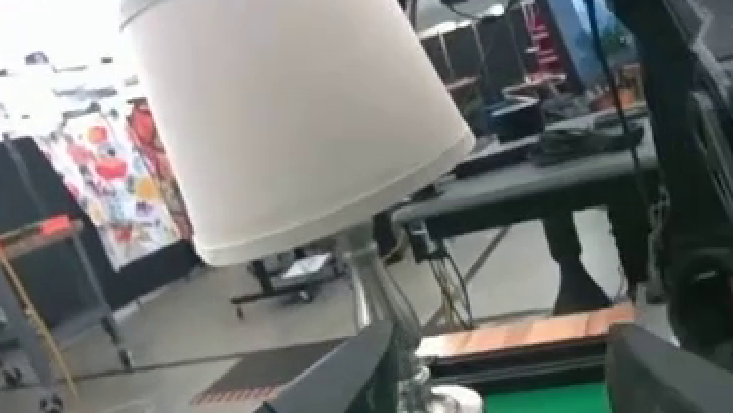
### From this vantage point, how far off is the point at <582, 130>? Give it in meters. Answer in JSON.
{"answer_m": 1.120}

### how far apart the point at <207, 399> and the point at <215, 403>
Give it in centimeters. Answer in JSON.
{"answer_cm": 11.8}

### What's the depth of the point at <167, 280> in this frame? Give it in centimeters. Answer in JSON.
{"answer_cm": 585.2}

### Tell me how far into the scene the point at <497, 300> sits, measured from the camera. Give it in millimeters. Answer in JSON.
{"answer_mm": 3234}

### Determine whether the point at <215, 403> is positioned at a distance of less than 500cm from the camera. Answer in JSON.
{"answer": true}

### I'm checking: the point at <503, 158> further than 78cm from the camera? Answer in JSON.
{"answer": true}

